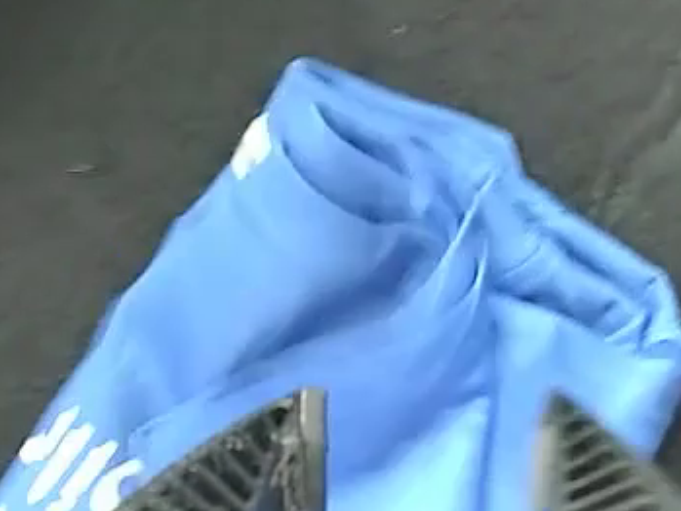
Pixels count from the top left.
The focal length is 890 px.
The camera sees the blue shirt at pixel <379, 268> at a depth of 198 mm.
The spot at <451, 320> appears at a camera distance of 196 mm.
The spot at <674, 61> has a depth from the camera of 202 mm.
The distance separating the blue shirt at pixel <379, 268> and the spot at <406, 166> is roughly 23 mm.
